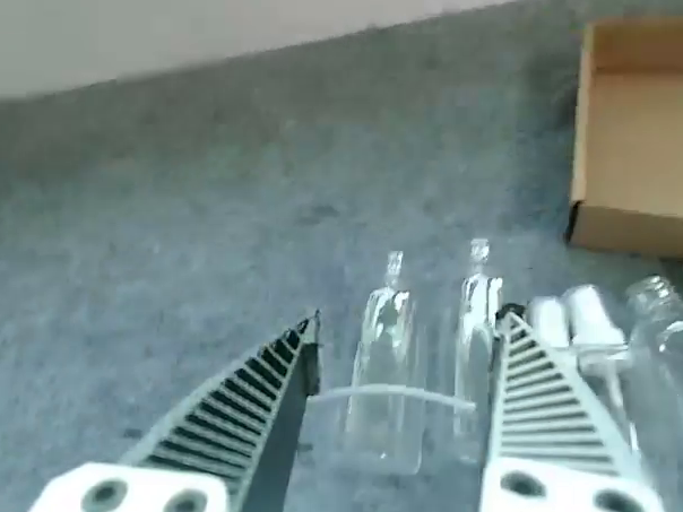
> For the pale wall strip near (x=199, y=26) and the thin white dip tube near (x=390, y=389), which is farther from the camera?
pale wall strip
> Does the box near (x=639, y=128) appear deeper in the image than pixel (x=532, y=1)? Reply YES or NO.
NO
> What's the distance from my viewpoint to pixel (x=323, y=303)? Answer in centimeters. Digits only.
30.0
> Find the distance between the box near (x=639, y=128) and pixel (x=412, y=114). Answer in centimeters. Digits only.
14.3
